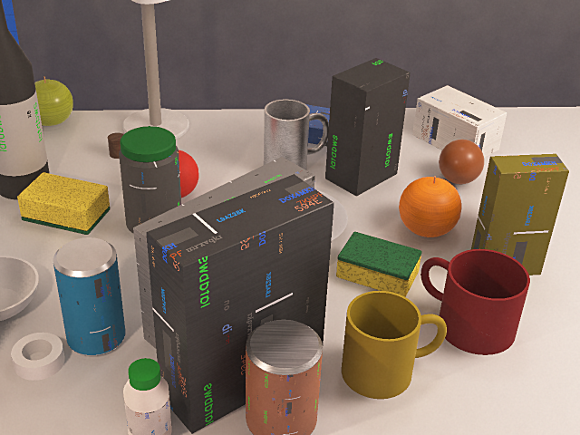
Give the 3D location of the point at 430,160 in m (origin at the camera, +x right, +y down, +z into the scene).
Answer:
(0.220, -0.089, 1.277)

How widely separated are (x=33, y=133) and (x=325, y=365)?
20.53 inches

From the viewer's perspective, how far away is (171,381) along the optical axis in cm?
82.0

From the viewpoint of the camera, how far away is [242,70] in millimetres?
1671

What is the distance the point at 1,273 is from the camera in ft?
3.267

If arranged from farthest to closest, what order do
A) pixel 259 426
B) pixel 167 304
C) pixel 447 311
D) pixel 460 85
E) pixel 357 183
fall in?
pixel 460 85 → pixel 357 183 → pixel 447 311 → pixel 259 426 → pixel 167 304

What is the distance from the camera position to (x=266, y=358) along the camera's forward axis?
0.764 m

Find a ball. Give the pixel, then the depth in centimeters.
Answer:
(461,161), 118.0 centimeters

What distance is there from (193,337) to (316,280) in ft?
0.486

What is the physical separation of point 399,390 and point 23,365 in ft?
1.323

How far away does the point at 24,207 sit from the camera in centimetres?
109.6

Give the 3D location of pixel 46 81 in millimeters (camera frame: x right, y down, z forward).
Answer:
(-389, -218, 1300)

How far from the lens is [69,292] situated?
0.854m

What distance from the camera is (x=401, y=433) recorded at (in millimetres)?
836

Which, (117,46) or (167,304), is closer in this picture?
(167,304)

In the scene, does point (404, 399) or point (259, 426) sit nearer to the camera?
point (259, 426)

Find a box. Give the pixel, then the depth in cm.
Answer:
[366, 125], 112.4 cm

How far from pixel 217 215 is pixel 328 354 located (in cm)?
25.2

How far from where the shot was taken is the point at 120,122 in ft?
4.404
